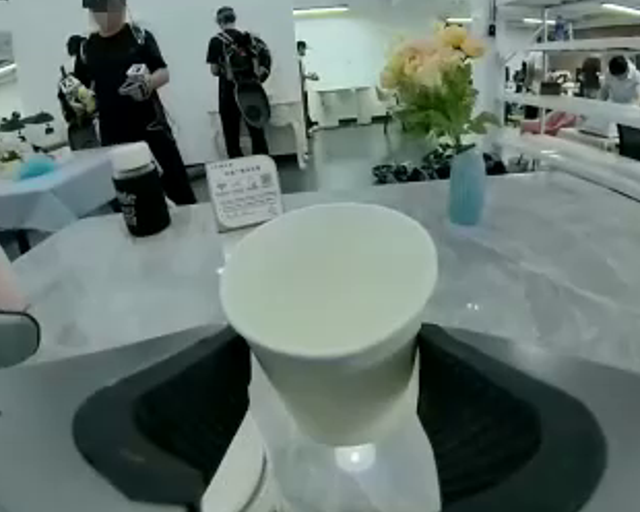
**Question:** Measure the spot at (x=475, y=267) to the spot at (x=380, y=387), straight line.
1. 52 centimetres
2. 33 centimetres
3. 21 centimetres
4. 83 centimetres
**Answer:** 2

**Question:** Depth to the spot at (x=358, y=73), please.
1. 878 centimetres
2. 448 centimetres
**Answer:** 2

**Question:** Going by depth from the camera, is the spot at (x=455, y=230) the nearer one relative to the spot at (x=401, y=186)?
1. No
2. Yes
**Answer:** 2

